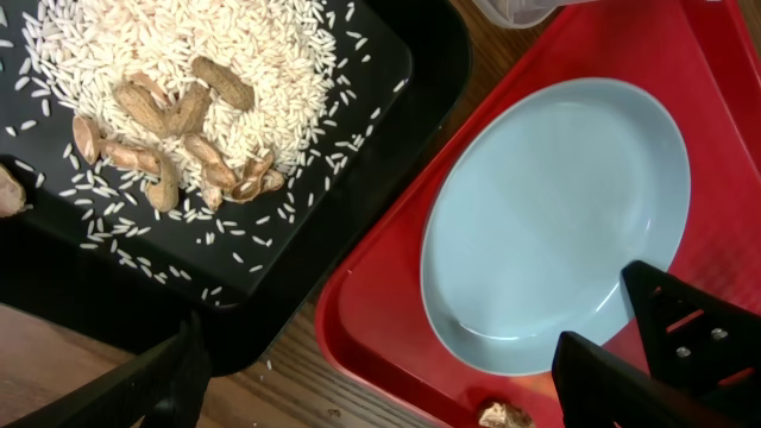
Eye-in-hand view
Q: With the wrist camera held in place, toward which side should the red tray at (670, 45) be moved to centre it horizontally in the image?
A: left
Q: quick one: in the image, would the red tray at (670, 45) go down or up to get to the plate at (561, 206)?
A: down
Q: In image coordinates, is the end effector's position right of the plate at (561, 206)?
A: no
